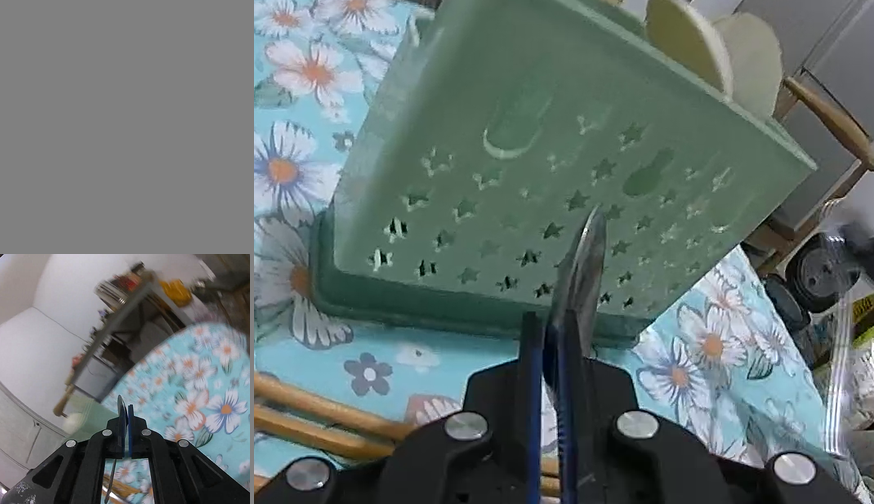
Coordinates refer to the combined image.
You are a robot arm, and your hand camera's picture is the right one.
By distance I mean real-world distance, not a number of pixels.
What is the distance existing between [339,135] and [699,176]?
19.2cm

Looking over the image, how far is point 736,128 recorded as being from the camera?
183mm

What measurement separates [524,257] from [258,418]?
121 mm

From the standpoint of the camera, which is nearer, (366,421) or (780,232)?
(366,421)

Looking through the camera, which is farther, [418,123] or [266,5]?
[266,5]

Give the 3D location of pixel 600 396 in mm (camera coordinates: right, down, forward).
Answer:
(7, 28, 95)

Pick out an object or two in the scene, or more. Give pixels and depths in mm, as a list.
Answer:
- green holder (540, 165): 169 mm

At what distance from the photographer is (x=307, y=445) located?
0.467 ft

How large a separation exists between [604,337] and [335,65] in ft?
0.798

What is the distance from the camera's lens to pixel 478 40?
0.126 metres

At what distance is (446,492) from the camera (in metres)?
0.067

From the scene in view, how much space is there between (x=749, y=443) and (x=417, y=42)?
0.285 m

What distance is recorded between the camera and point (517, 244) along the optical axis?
0.197 meters

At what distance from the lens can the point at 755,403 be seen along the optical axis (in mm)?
320

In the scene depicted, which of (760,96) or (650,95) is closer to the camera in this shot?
(650,95)

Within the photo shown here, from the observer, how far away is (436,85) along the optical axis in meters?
0.134

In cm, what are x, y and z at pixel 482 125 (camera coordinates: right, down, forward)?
(-2.5, -3.8, 14.8)

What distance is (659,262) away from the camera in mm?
240
